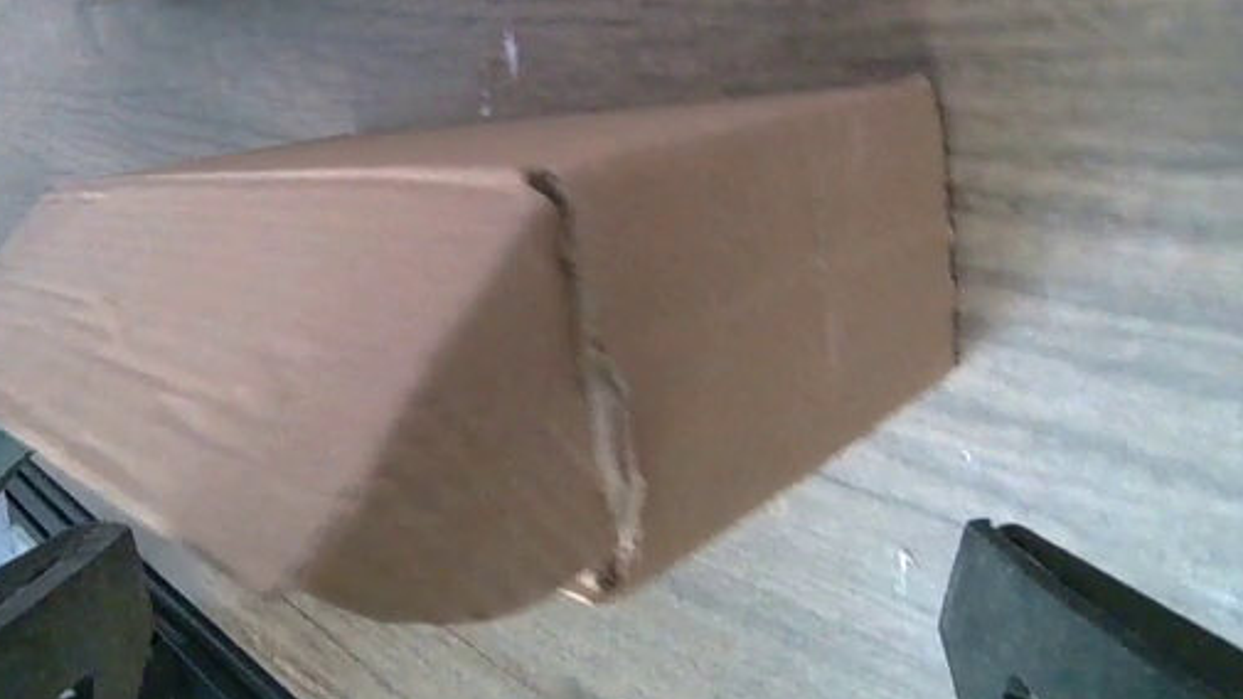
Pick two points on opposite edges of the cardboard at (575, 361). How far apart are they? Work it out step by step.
Real size ≈ 15.2 cm
Opposite edges: (3, 421), (950, 322)
Size in pixels = √((950 - 3)² + (421 - 322)²) = 952 px
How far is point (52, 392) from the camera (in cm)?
13.9
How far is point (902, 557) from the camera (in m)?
0.184
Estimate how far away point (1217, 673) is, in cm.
6.3
